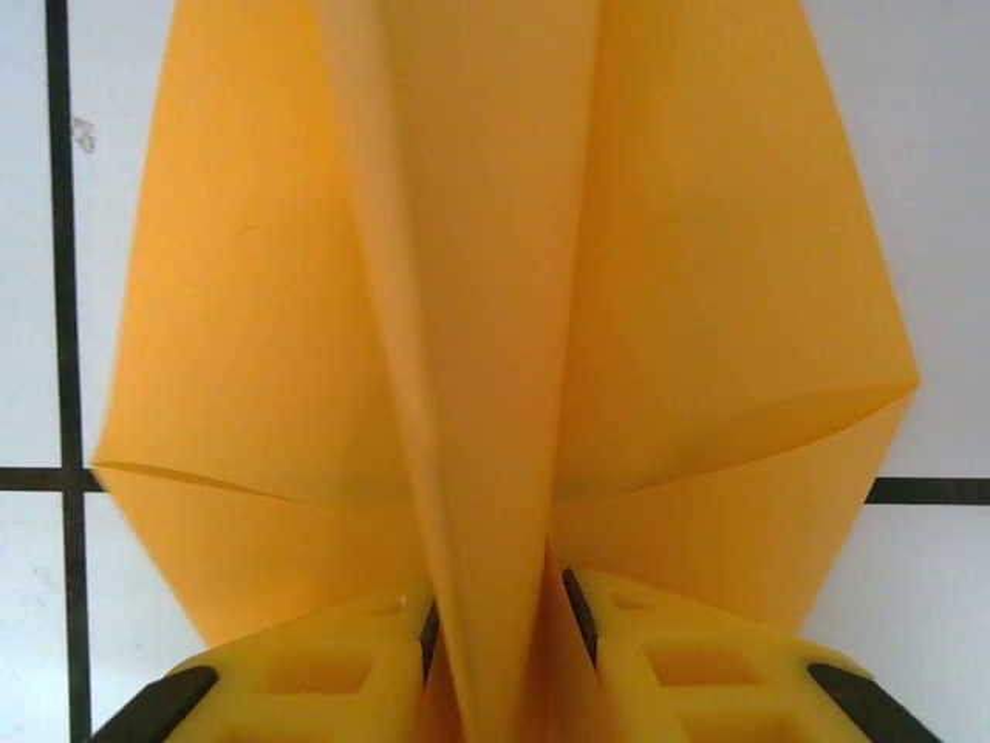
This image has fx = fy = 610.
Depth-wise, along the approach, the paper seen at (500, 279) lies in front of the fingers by 0.7 inches.
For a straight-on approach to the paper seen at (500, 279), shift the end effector 0.1 inches to the left and 1.8 inches up.
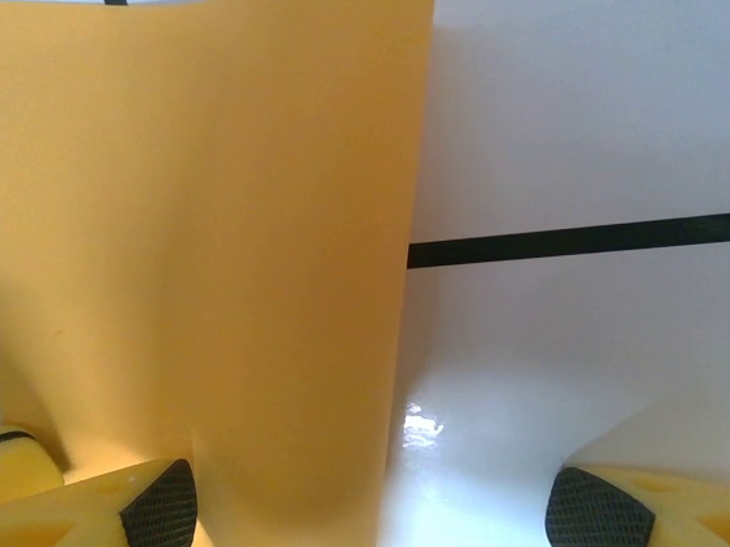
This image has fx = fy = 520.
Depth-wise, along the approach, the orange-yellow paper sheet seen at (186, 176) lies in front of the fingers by 0.6 inches.
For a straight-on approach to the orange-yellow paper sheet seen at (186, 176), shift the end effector 1.2 inches to the left and 2.1 inches up.
